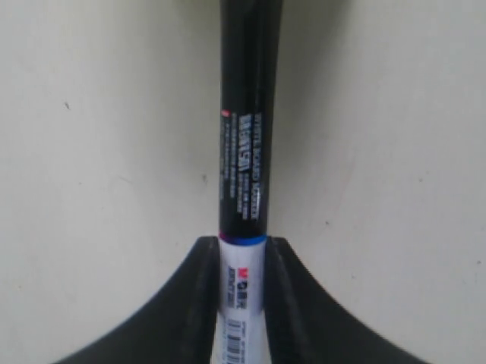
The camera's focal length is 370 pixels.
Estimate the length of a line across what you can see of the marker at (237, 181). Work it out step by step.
Actual size: about 1.3 cm
Edge pixels: (219, 181), (269, 182)
Size in pixels = sqrt((269 - 219)^2 + (182 - 181)^2) = 50 px
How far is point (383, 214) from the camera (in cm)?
12.7
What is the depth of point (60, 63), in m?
0.141
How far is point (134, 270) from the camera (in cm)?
17.3
